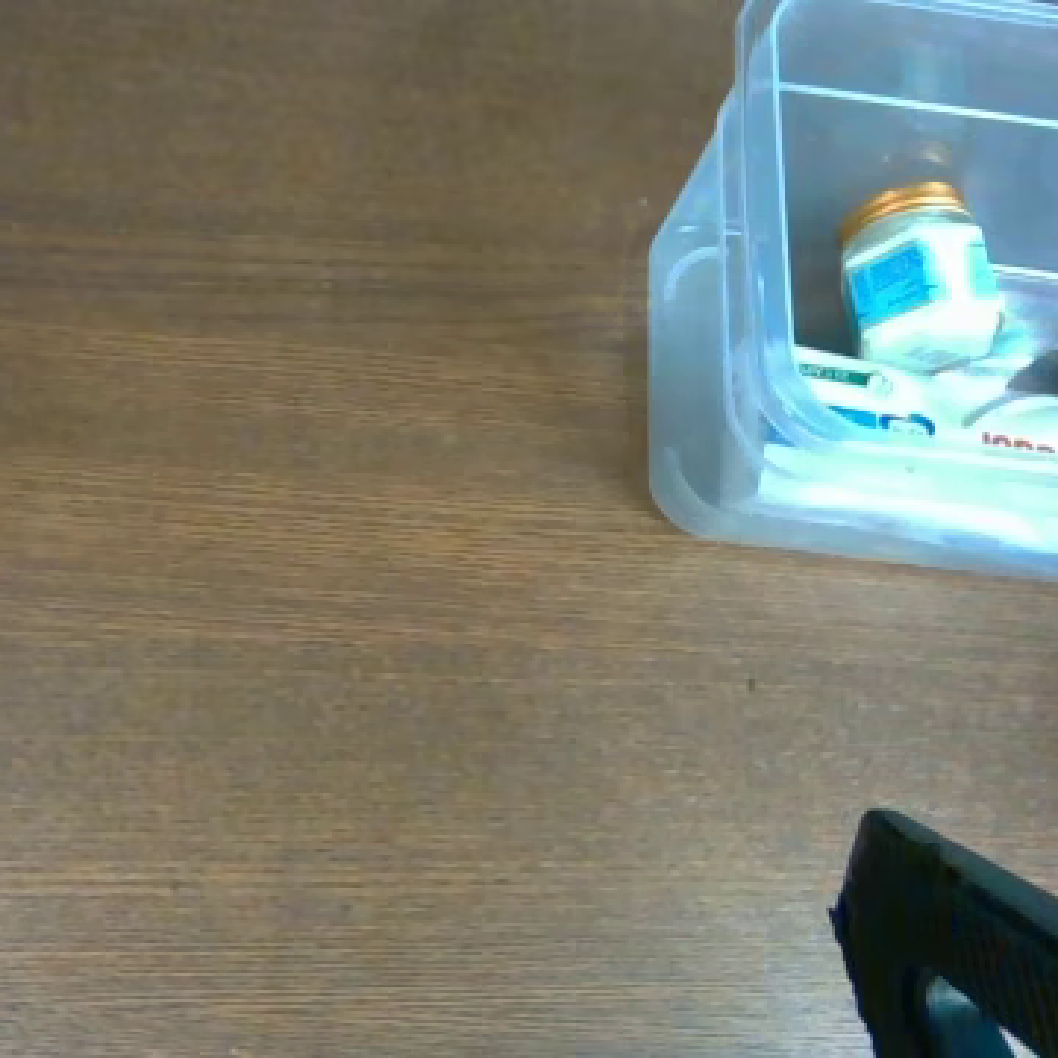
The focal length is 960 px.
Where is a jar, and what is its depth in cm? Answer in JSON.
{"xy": [912, 254], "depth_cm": 28.9}
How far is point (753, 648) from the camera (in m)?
0.290
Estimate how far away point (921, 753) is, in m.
0.286
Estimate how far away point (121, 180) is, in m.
0.312
